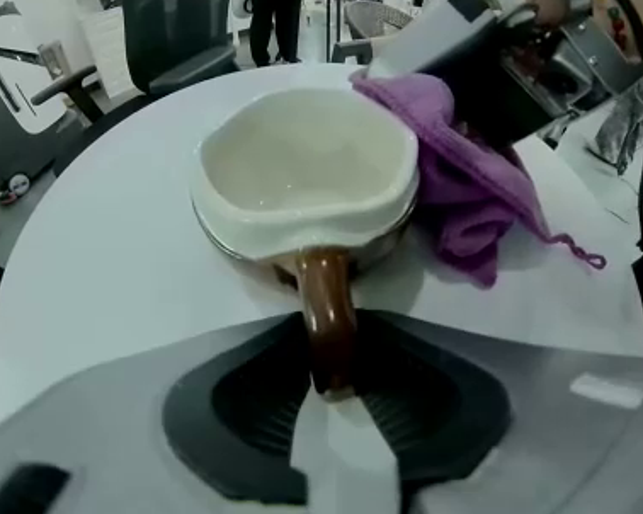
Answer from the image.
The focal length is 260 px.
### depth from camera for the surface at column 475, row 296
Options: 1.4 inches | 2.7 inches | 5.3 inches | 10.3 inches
5.3 inches

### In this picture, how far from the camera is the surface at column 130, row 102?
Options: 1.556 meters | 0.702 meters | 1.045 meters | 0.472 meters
0.702 meters

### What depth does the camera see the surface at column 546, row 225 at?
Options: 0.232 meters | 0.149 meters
0.149 meters

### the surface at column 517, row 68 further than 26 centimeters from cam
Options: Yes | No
No

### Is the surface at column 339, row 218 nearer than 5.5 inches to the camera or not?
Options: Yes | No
Yes

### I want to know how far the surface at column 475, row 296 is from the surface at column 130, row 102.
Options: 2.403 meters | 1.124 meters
1.124 meters

